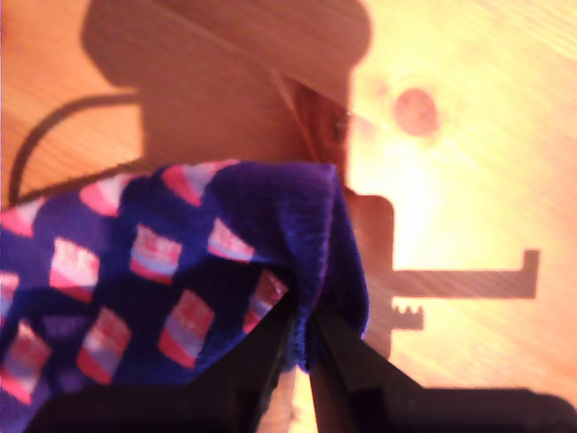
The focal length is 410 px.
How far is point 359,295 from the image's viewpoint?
0.122m

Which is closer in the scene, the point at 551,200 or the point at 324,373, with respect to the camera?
the point at 324,373

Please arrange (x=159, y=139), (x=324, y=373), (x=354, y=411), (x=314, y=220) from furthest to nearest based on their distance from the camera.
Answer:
(x=159, y=139)
(x=314, y=220)
(x=324, y=373)
(x=354, y=411)

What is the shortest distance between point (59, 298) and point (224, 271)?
0.060 meters

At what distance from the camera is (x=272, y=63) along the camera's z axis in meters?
0.133

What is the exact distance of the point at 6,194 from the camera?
144mm

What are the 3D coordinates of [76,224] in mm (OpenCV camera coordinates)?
(-73, 3, 139)

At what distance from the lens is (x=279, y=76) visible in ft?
0.440

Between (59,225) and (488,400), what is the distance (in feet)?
0.447

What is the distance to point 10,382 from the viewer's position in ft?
0.483

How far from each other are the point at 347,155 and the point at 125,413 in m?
0.104

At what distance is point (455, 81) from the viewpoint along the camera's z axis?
0.436 feet

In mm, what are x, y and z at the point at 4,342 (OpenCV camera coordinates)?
(-104, 45, 147)

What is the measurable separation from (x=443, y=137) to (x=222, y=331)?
99mm

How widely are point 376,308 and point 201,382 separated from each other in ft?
0.272

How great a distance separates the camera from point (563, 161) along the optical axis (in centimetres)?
13.7

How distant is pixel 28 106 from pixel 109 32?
37 millimetres

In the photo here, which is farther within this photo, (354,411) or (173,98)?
(173,98)

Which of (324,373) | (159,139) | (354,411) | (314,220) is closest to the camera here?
(354,411)

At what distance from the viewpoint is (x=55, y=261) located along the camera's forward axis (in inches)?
5.61

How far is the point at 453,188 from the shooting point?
0.457 feet

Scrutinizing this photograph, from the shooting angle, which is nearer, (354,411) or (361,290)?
(354,411)

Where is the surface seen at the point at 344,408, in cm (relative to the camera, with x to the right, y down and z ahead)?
(0.9, 3.5, 7.5)
